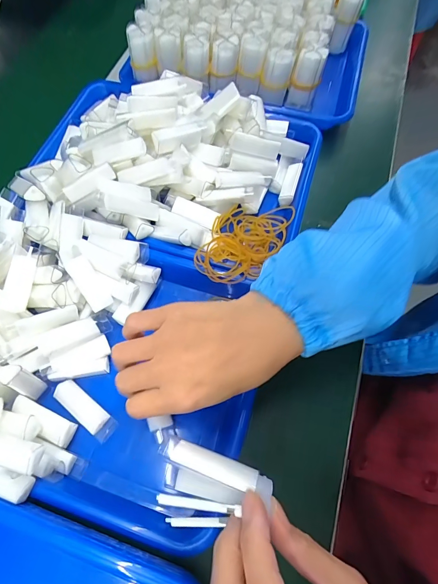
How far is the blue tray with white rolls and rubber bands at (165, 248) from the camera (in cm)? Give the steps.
Endpoints: (86, 85), (291, 240)
Physical size ≈ 30.3 cm
Apparent size = √((291 − 86)² + (240 − 85)²) = 257 px
Focal length ≈ 320 px
Depth = focal length × physical size / apparent size = 320 × 30.3 / 257 = 37.7 cm
